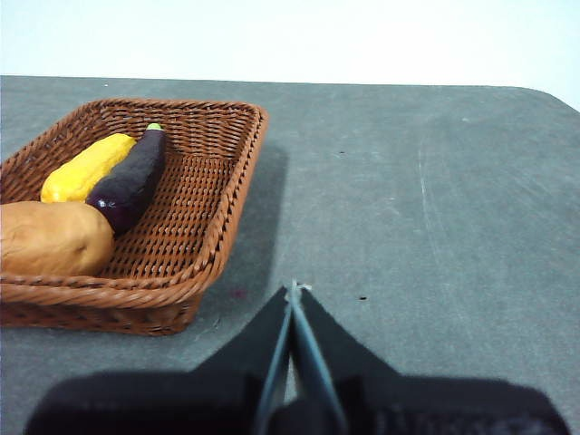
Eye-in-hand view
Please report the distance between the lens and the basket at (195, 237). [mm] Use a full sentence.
The z-distance from the camera to the basket at (195, 237) is 328mm.
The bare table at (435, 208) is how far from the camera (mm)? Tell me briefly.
The scene depth at the bare table at (435, 208) is 395mm.
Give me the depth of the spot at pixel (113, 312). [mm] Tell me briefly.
The spot at pixel (113, 312) is at a depth of 232mm.
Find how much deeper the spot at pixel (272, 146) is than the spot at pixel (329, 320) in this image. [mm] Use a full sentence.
The depth of the spot at pixel (272, 146) minus the depth of the spot at pixel (329, 320) comes out to 405mm.
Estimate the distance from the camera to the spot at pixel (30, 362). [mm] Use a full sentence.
The spot at pixel (30, 362) has a depth from the camera of 244mm.
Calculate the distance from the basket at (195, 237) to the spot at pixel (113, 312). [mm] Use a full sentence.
Measured point to point, the basket at (195, 237) and the spot at pixel (113, 312) are 105mm apart.
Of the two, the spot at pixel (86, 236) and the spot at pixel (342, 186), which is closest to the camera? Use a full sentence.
When the spot at pixel (86, 236) and the spot at pixel (342, 186) are compared by distance to the camera, the closer is the spot at pixel (86, 236).
